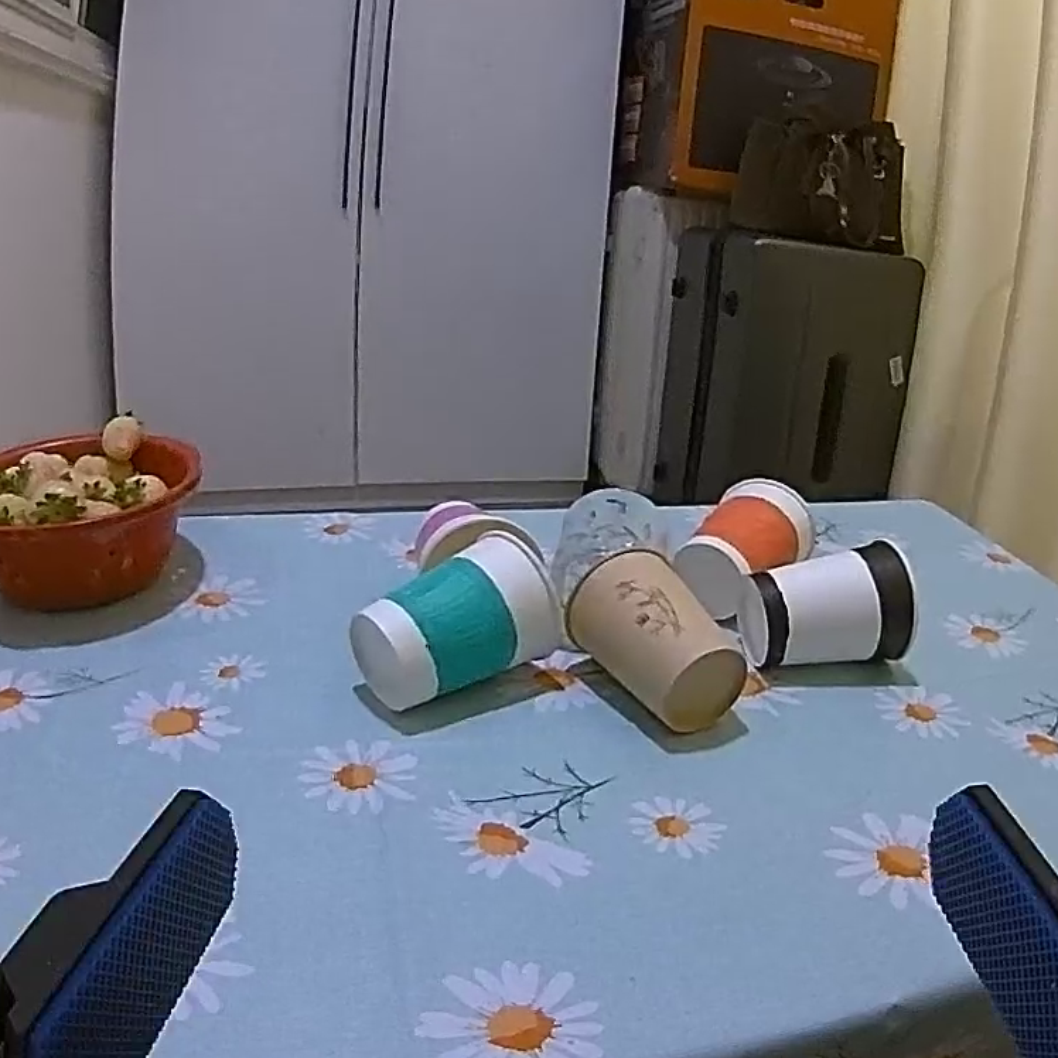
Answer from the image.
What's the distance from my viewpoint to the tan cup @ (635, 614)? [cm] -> 44.1 centimeters
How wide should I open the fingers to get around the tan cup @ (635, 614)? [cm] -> 5.7 centimeters
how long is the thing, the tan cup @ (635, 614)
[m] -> 0.104 meters
